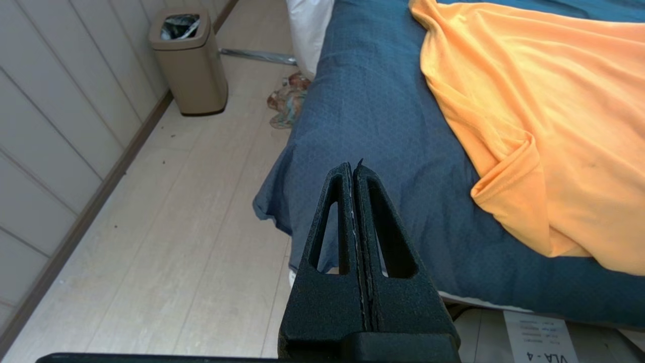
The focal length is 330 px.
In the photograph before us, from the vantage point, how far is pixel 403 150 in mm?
356

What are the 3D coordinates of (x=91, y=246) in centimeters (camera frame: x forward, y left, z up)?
(97.0, 68.6, -18.4)

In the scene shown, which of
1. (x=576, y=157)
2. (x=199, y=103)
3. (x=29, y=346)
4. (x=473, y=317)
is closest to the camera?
(x=576, y=157)

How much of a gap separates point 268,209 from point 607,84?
1.496ft

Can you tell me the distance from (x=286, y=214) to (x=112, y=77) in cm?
89.9

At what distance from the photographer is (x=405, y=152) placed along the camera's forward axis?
357 millimetres

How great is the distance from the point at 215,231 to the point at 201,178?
21.2cm

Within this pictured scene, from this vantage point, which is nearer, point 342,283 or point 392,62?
point 342,283

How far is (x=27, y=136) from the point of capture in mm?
795

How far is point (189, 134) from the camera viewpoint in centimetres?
121.6

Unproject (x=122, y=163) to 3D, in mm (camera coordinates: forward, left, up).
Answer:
(1116, 682, 75)

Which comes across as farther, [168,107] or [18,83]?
[168,107]

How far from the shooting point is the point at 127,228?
39.57 inches

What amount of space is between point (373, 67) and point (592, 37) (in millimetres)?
295

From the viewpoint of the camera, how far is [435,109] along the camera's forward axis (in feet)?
1.223

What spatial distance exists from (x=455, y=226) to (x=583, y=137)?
16.1 centimetres

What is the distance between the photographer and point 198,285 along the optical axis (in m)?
0.907

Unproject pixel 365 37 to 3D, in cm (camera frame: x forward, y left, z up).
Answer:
(44.9, -5.9, 20.2)

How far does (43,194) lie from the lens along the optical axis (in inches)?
33.53

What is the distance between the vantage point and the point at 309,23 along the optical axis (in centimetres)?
99.0

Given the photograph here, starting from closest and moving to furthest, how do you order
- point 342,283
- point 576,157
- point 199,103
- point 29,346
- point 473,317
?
point 342,283
point 576,157
point 473,317
point 29,346
point 199,103

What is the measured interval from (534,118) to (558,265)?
18.5cm

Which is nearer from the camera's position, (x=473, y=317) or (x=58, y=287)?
(x=473, y=317)
